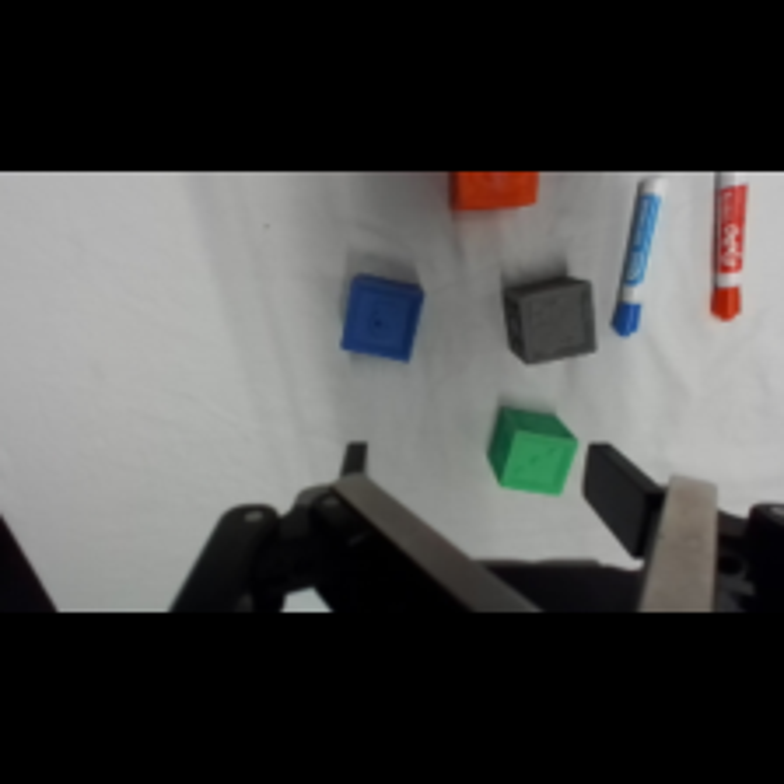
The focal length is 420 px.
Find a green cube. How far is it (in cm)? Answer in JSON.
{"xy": [533, 453], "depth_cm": 36.1}
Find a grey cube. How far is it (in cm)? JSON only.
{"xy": [554, 320], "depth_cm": 32.3}
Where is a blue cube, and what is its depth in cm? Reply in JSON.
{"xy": [383, 320], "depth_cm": 32.3}
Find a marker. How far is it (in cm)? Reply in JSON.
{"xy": [652, 190], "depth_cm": 32.9}
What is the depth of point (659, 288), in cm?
36.2
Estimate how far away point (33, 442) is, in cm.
41.2
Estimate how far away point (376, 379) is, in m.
0.39
